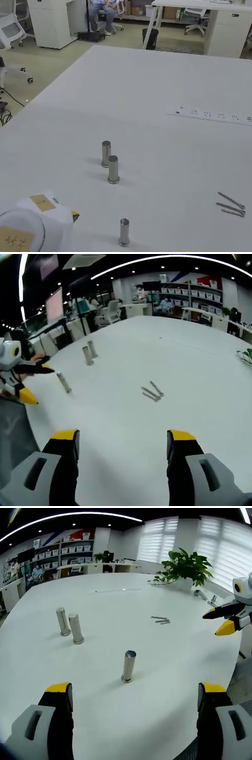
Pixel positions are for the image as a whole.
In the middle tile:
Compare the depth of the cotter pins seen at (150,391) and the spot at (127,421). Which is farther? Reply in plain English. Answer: From the camera's viewpoint, the farther of the cotter pins seen at (150,391) and the spot at (127,421) is the cotter pins seen at (150,391).
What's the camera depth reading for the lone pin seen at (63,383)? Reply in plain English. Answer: From where the picture was taken, the lone pin seen at (63,383) is about 25.4 cm away.
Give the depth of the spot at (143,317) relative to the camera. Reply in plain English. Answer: In camera coordinates, the spot at (143,317) has a depth of 92.3 cm.
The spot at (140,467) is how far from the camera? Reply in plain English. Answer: From where the picture was taken, the spot at (140,467) is about 12.9 cm away.
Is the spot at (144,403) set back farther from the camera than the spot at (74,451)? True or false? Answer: True
